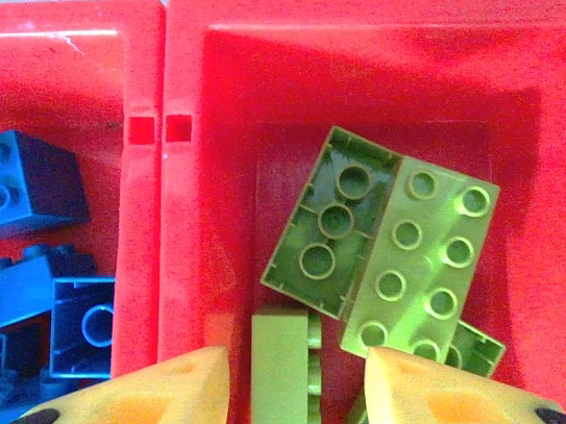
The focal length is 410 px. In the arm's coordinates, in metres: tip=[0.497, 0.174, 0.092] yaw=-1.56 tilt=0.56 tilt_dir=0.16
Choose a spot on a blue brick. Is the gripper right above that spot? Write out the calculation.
Blue brick: pixel (20, 181)
Spot straight below the gripper: (308, 331)
Error right in the image ≈ -0.099 m
Error up in the image ≈ 0.051 m
Image right, in the arm's axes = (cos(yaw), sin(yaw)) = (cos(-1.56), sin(-1.56)) = (0.011, -1.000)
Image up, in the arm's axes = (-sin(yaw), cos(yaw)) = (1.000, 0.011)
Move = error right × image right + error up × image up = -0.099 × (0.011, -1.000) + 0.051 × (1.000, 0.011) = (0.050, 0.100) m
New position = tip + move = (0.497, 0.174) + (0.050, 0.100) = (0.547, 0.274) m
Length of the move = √(0.050² + 0.100²) = 0.112 m
Lined up (within 0.02 m)? 0.112 ≥ 0.02, so no
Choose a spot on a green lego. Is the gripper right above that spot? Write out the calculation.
Green lego: pixel (287, 335)
Spot straight below the gripper: (308, 331)
Error right in the image ≈ -0.008 m
Error up in the image ≈ -0.001 m
Image right, in the arm's axes = (cos(yaw), sin(yaw)) = (cos(-1.56), sin(-1.56)) = (0.011, -1.000)
Image up, in the arm's axes = (-sin(yaw), cos(yaw)) = (1.000, 0.011)
Move = error right × image right + error up × image up = -0.008 × (0.011, -1.000) + (-0.001) × (1.000, 0.011) = (-0.001, 0.008) m
New position = tip + move = (0.497, 0.174) + (-0.001, 0.008) = (0.496, 0.182) m
Length of the move = √((-0.001)² + 0.008²) = 0.008 m
Lined up (within 0.02 m)? 0.008 < 0.02, so yes
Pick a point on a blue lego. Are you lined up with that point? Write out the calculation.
Blue lego: pixel (14, 292)
Spot straight below the gripper: (308, 331)
Error right in the image ≈ -0.106 m
Error up in the image ≈ 0.013 m
Image right, in the arm's axes = (cos(yaw), sin(yaw)) = (cos(-1.56), sin(-1.56)) = (0.011, -1.000)
Image up, in the arm's axes = (-sin(yaw), cos(yaw)) = (1.000, 0.011)
Move = error right × image right + error up × image up = -0.106 × (0.011, -1.000) + 0.013 × (1.000, 0.011) = (0.012, 0.106) m
New position = tip + move = (0.497, 0.174) + (0.012, 0.106) = (0.509, 0.280) m
Length of the move = √(0.012² + 0.106²) = 0.107 m
Lined up (within 0.02 m)? 0.107 ≥ 0.02, so no
